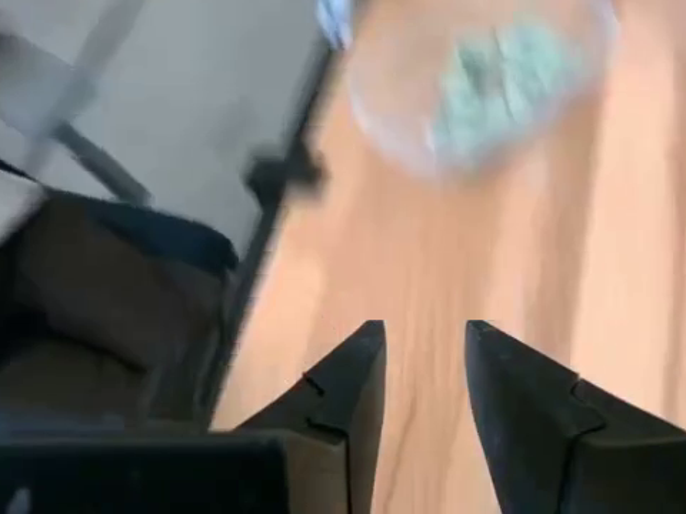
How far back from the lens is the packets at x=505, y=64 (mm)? 290 mm
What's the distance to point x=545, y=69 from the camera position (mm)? 281 mm
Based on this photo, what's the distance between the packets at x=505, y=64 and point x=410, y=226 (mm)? 124 mm
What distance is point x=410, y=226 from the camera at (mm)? 275 mm
